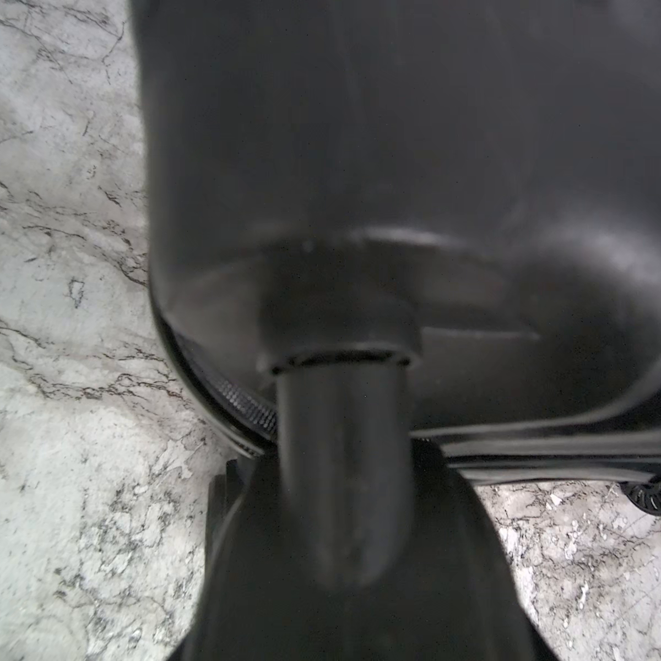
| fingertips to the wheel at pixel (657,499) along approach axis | 14 cm |
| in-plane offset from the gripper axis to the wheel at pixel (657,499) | 23 cm to the right, 14 cm down |
